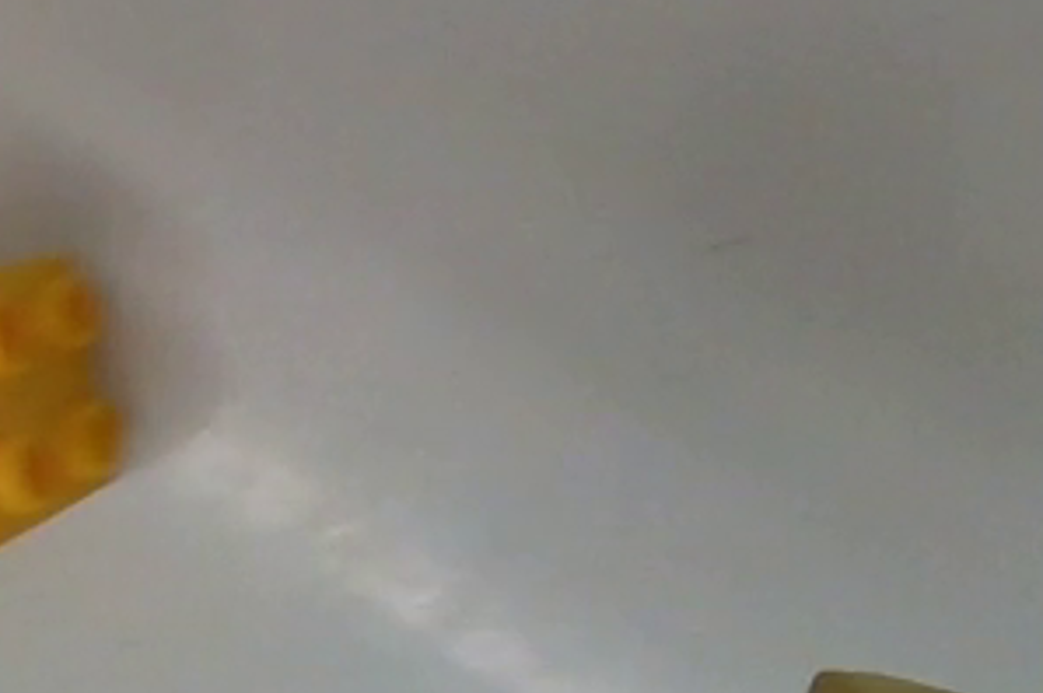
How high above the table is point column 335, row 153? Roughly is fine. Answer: 0.00 m
